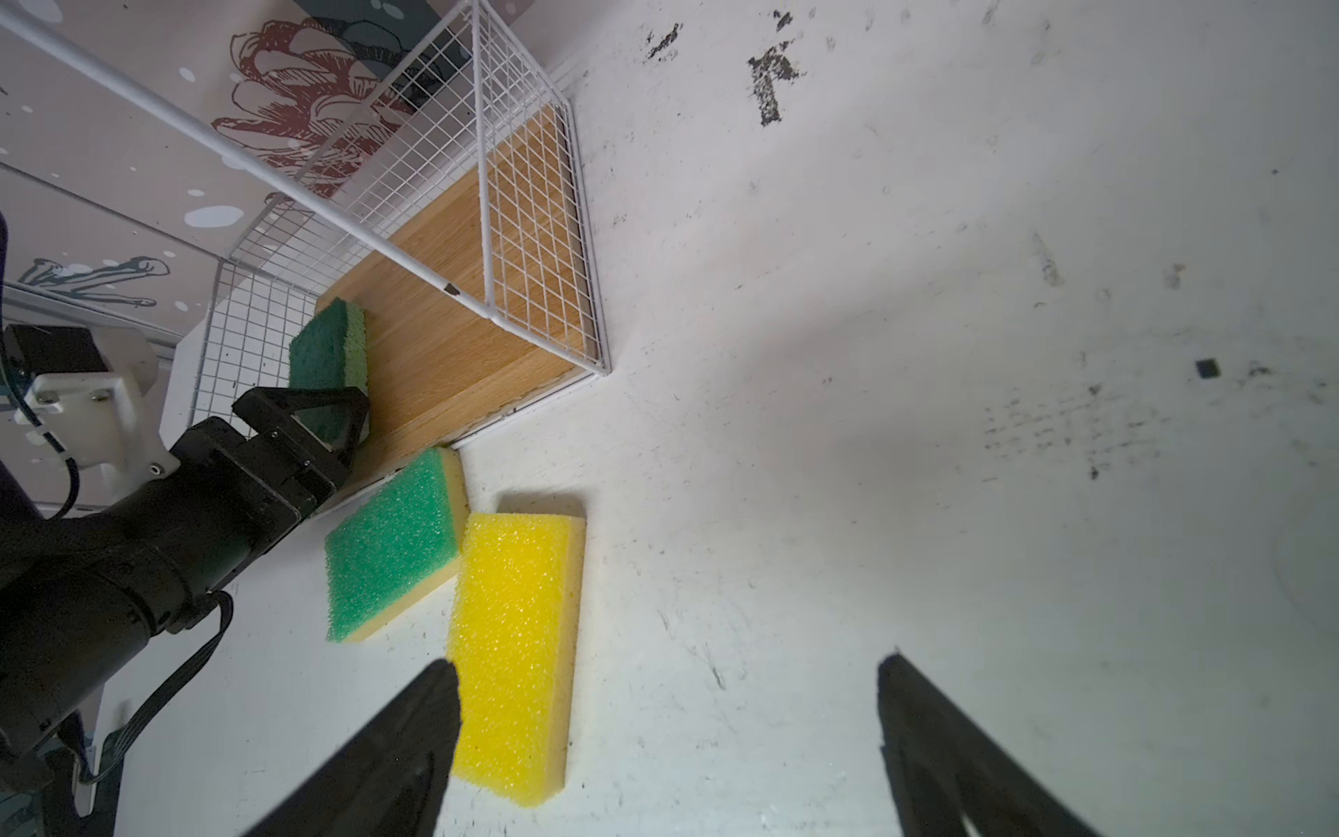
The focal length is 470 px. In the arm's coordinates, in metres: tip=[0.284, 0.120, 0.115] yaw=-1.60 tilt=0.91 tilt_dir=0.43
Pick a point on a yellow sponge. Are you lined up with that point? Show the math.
Yellow sponge: at (518, 594)
Going straight down, the gripper lands at: (797, 631)
Error right in the image ≈ -0.130 m
Error up in the image ≈ 0.012 m
Image right, in the arm's axes = (cos(yaw), sin(yaw)) = (cos(-1.60), sin(-1.60)) = (-0.029, -1.000)
Image up, in the arm's axes = (-sin(yaw), cos(yaw)) = (1.000, -0.029)
Move = error right * image right + error up * image up = -0.130 * (-0.029, -1.000) + 0.012 * (1.000, -0.029) = (0.016, 0.130) m
Goal = tip + move = (0.284, 0.120) + (0.016, 0.130) = (0.300, 0.250) m
Length of the move = sqrt(0.016^2 + 0.130^2) = 0.131 m
Lined up (within 0.02 m)? 0.131 >= 0.02, so no
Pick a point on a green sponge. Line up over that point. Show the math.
Green sponge: at (392, 550)
Going straight down, the gripper lands at: (797, 631)
Error right in the image ≈ -0.237 m
Error up in the image ≈ 0.034 m
Image right, in the arm's axes = (cos(yaw), sin(yaw)) = (cos(-1.60), sin(-1.60)) = (-0.029, -1.000)
Image up, in the arm's axes = (-sin(yaw), cos(yaw)) = (1.000, -0.029)
Move = error right * image right + error up * image up = -0.237 * (-0.029, -1.000) + 0.034 * (1.000, -0.029) = (0.041, 0.236) m
Goal = tip + move = (0.284, 0.120) + (0.041, 0.236) = (0.325, 0.356) m
Length of the move = sqrt(0.041^2 + 0.236^2) = 0.240 m
Lined up before the move (within 0.02 m)? 0.240 >= 0.02, so no
